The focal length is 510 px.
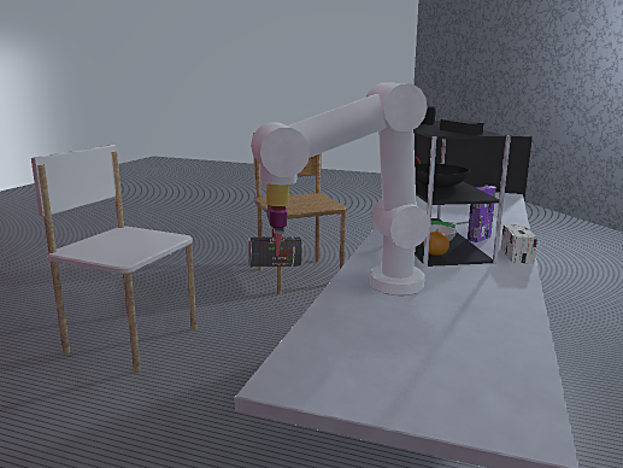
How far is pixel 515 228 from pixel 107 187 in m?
1.778

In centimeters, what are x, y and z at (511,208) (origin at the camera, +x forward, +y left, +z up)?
(201.3, -81.1, 10.5)

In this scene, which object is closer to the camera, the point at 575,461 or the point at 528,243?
the point at 575,461

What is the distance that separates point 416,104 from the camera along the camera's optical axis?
1.087m

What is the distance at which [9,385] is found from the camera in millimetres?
2053

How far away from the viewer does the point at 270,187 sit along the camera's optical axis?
3.584ft

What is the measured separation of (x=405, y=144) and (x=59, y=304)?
1.729 meters

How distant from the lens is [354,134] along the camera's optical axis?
1.090 metres

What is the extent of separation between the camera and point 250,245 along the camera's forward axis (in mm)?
1121

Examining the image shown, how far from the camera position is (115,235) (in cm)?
234.6

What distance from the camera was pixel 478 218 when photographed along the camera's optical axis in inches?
61.82

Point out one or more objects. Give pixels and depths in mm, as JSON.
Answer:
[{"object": "can", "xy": [268, 252], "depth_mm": 1123}, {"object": "bowl", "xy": [441, 179], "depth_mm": 1462}, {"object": "box", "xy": [481, 217], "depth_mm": 1576}]

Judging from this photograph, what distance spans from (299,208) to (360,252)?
1356 mm

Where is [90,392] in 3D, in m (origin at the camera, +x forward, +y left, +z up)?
(2.002, 0.835, -0.600)

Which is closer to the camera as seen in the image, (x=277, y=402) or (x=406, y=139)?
(x=277, y=402)

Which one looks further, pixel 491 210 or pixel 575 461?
pixel 491 210

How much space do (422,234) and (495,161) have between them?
1.248 meters

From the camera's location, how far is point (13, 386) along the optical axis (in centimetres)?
204.5
